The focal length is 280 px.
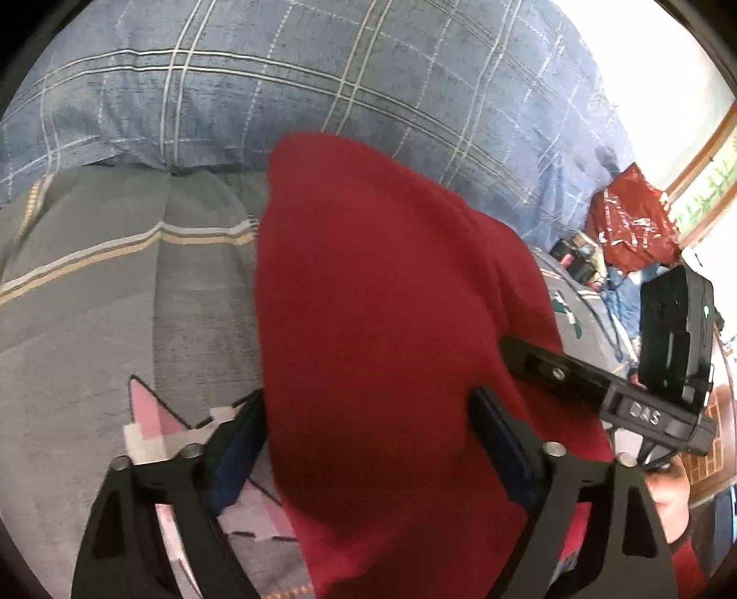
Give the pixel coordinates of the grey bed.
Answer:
(92, 323)

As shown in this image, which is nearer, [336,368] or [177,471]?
[177,471]

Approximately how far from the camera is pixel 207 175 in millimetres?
212

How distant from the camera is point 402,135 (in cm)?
24.9

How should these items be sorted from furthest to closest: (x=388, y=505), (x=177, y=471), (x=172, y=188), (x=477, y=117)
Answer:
(x=477, y=117) > (x=172, y=188) > (x=388, y=505) > (x=177, y=471)

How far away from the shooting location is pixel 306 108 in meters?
0.200

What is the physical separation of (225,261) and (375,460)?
0.521 feet

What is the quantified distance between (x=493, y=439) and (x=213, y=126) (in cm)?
28.3

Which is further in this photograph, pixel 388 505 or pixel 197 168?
pixel 197 168

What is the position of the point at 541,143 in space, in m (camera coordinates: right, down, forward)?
(0.258, -0.255, 0.320)

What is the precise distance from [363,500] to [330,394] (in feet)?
0.137

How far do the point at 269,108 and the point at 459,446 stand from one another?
271 mm

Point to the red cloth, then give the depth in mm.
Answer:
(383, 332), 102 mm

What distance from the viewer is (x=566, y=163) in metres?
0.364

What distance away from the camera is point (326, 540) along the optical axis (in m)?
0.081

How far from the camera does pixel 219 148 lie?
19.8cm

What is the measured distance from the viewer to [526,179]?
1.165 ft

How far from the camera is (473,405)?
4.12 inches

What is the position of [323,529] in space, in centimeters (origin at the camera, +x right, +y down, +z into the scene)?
(-1.8, 8.0, 8.3)
